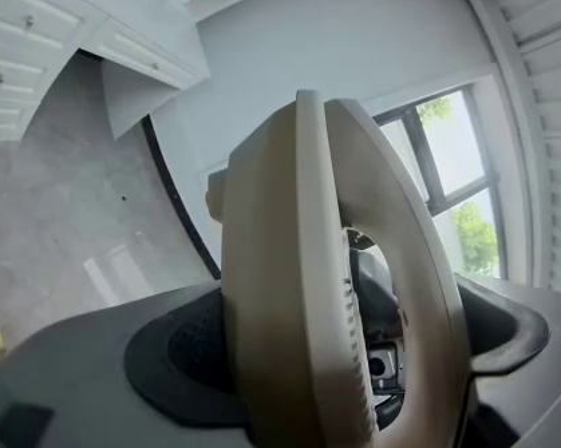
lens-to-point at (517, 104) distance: 0.683m.
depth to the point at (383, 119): 1.205m.
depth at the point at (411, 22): 0.748m.
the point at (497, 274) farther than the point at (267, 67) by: 0.551m.
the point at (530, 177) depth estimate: 0.858m.
